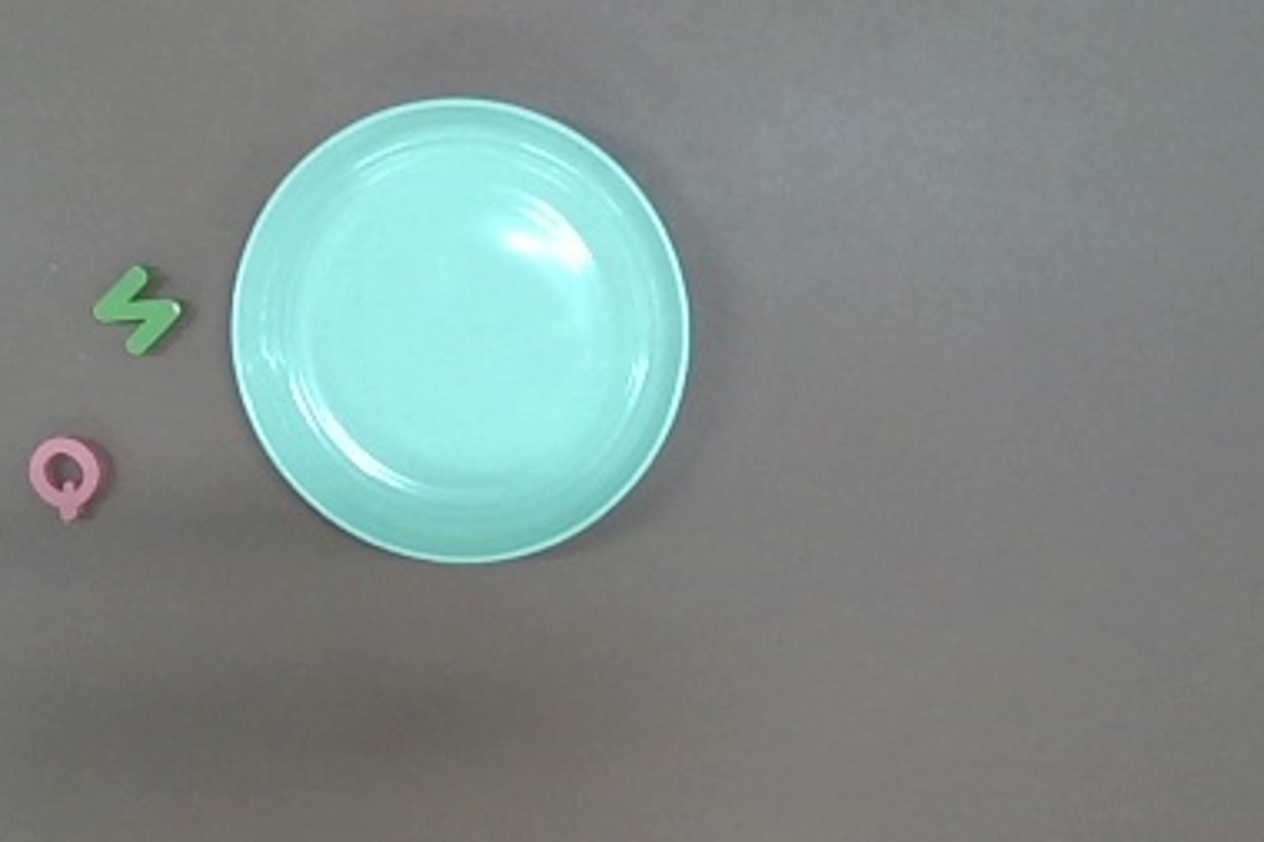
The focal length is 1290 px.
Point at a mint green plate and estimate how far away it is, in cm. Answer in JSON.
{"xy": [457, 304], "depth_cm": 57.4}
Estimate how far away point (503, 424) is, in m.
0.583
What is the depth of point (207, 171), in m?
0.571
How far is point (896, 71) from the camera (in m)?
0.554
